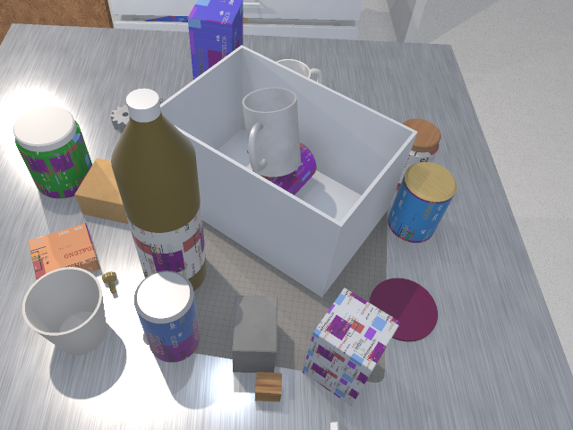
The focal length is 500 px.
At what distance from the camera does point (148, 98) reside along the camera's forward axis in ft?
1.54

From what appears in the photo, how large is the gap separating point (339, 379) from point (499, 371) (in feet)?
0.76

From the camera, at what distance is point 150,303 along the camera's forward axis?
0.55 m

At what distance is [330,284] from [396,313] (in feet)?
0.32

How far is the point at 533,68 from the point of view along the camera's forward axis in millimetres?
2183

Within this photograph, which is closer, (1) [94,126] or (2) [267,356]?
(2) [267,356]

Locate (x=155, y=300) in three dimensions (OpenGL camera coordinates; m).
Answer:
(-0.145, -0.094, -0.553)

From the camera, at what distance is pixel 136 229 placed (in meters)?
0.58

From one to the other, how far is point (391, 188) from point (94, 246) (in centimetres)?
44.2

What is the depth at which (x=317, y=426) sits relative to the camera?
0.60 meters

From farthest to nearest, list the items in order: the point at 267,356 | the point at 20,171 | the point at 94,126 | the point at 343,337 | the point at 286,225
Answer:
the point at 94,126 → the point at 20,171 → the point at 286,225 → the point at 267,356 → the point at 343,337

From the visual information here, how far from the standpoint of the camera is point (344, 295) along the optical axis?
0.57m

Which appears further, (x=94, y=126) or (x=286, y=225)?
(x=94, y=126)

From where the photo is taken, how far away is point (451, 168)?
0.88 m

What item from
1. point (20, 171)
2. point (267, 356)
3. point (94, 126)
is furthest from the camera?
point (94, 126)

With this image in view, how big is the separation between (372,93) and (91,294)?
0.64m

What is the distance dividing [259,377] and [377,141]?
1.193 ft

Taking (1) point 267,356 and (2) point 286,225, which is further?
(2) point 286,225

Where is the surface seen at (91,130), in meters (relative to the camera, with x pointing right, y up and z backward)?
(-0.339, 0.147, -0.872)

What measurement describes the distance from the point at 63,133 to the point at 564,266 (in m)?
1.48

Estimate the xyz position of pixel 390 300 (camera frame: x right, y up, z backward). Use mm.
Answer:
(146, -120, -708)

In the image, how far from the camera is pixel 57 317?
2.100 ft

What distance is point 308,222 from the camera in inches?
23.87
